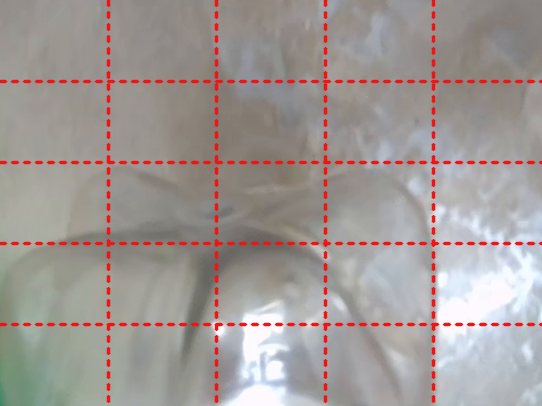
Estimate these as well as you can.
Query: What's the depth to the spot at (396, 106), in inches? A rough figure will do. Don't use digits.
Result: Four inches
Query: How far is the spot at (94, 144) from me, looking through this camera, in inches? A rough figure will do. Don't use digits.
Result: Four inches
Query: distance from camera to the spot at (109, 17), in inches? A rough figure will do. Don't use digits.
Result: Four inches
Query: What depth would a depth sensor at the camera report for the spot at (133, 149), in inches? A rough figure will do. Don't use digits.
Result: Four inches
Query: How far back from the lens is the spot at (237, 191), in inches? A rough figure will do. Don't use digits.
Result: Four inches
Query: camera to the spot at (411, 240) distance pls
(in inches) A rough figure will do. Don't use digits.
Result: Four inches
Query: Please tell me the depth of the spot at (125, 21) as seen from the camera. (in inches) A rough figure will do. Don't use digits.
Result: Four inches
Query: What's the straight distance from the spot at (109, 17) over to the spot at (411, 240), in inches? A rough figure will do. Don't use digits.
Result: Three inches
